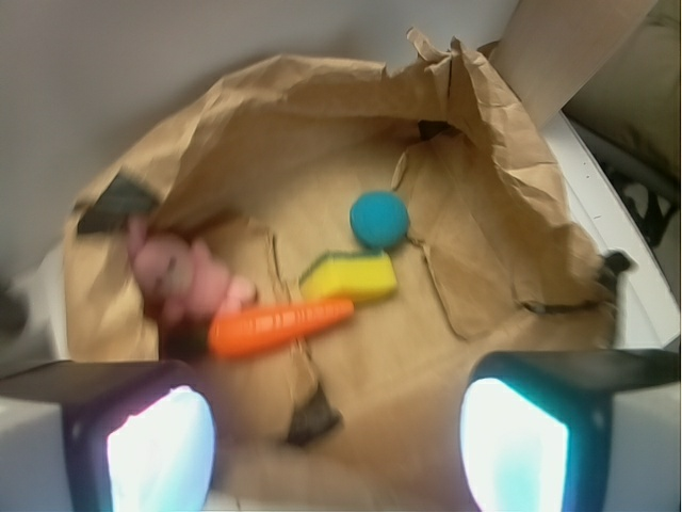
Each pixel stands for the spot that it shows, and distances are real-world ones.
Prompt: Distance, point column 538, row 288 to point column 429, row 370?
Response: Roughly 9.3 centimetres

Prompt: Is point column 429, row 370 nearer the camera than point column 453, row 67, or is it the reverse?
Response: Point column 453, row 67

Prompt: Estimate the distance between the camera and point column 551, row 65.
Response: Roughly 24.1 centimetres

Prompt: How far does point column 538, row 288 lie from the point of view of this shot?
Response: Roughly 23.2 centimetres

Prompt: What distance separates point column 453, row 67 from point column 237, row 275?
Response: Roughly 18.8 centimetres

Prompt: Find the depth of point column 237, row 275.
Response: Roughly 25.7 centimetres

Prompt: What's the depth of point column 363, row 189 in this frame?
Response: Roughly 27.4 centimetres

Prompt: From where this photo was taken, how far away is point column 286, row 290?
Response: Roughly 25.7 centimetres

